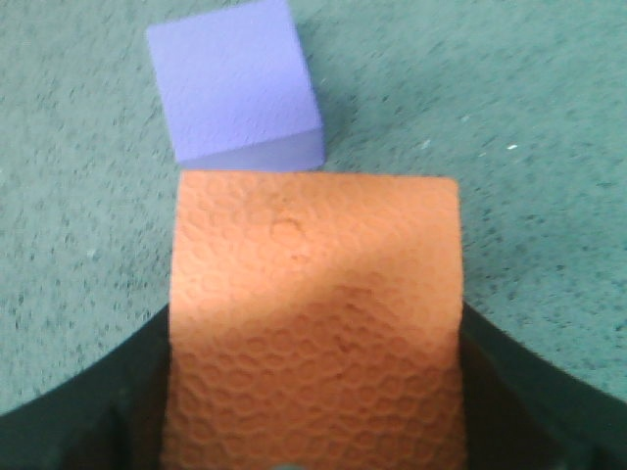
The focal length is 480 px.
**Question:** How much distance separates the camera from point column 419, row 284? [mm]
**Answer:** The depth is 99 millimeters.

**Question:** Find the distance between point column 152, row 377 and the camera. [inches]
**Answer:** About 3.2 inches.

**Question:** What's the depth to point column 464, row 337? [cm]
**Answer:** Looks like 9.5 centimeters.

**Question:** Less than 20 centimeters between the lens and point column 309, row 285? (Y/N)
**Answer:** Y

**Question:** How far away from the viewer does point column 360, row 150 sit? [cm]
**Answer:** Depth: 24.8 centimeters.

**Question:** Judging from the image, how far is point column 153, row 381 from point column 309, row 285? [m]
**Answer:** 0.033 meters

